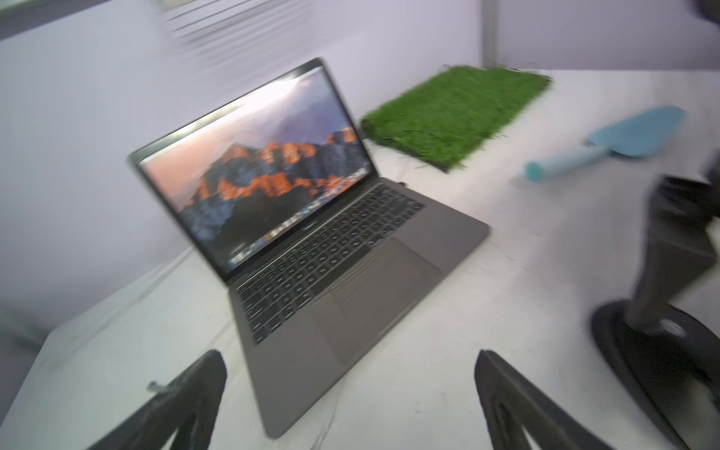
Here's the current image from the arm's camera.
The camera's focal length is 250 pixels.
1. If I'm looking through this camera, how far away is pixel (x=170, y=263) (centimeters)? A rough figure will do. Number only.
49
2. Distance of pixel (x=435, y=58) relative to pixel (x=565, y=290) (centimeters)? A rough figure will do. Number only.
62
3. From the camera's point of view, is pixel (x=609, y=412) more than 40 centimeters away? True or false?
False
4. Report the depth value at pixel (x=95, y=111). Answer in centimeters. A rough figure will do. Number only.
40
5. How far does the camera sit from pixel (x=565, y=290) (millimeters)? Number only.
234
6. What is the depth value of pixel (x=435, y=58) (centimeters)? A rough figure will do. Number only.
66
